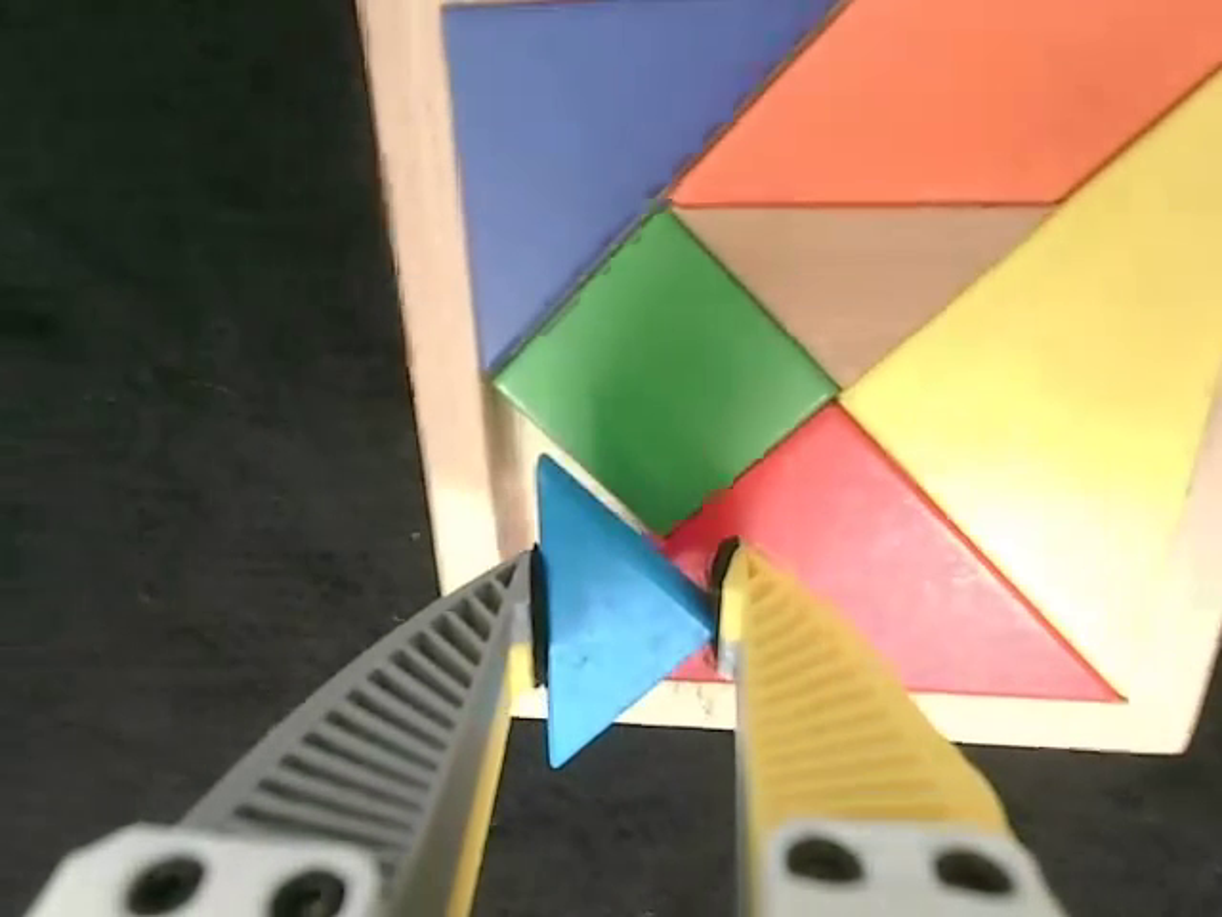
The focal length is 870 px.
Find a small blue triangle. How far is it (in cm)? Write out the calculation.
Location: (590, 648)
Edges: (543, 613), (713, 607)
Size in pixels = √((713 − 543)² + (613 − 607)²) = 170 px
Real size ≈ 2.4 cm
Distance from the camera = focal length × real size ÷ size in pixels = 870 × 2.4 ÷ 170 = 12.3 cm
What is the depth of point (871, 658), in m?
0.103
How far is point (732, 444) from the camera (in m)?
0.131
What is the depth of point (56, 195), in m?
0.133
